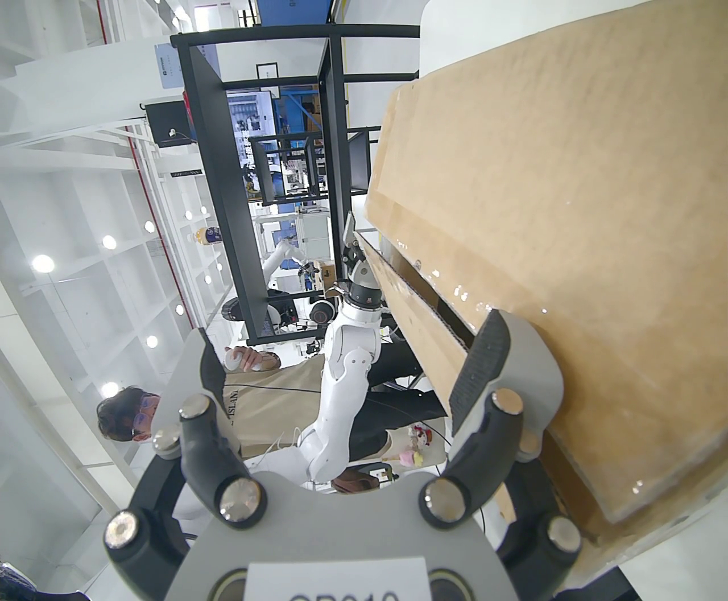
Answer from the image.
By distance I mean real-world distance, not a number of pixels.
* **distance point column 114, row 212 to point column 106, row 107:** 6.5 feet
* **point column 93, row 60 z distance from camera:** 8.8 feet
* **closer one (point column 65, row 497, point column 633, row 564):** point column 633, row 564
